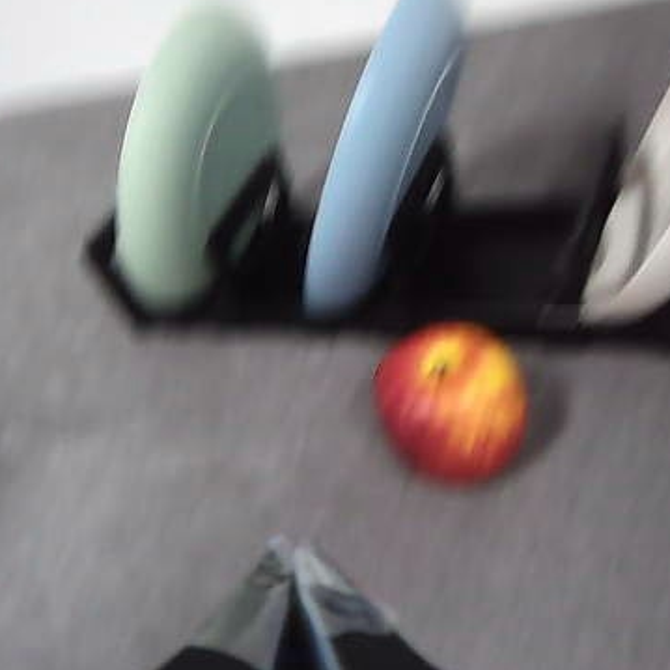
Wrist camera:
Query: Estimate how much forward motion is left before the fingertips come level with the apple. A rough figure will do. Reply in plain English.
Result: In the pointing direction, the distance still to close between the jaws and the apple is 9 in.
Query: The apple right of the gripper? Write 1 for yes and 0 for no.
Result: 1
